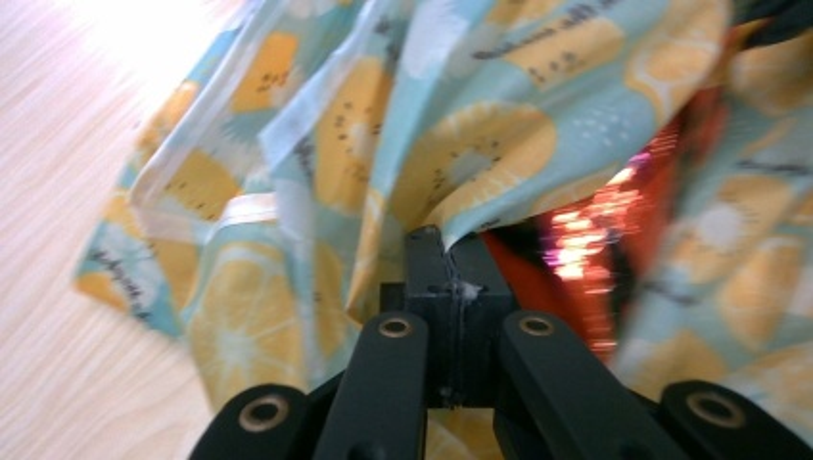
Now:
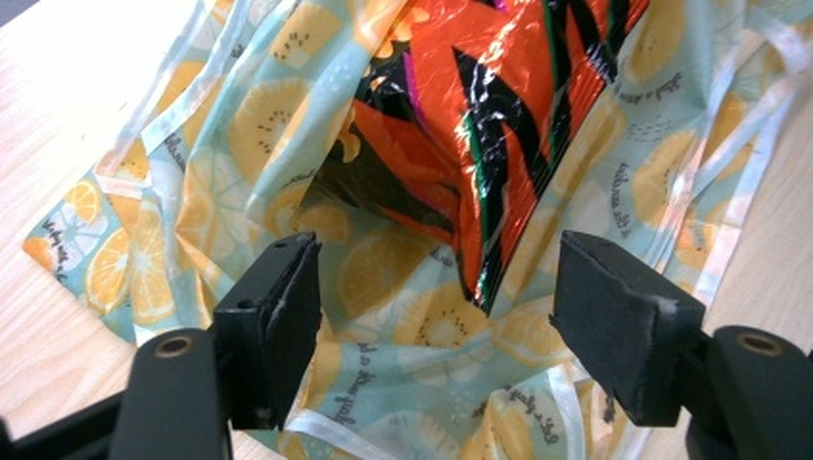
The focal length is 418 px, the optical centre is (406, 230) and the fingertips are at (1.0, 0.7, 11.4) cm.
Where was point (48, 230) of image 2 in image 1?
[100, 263]
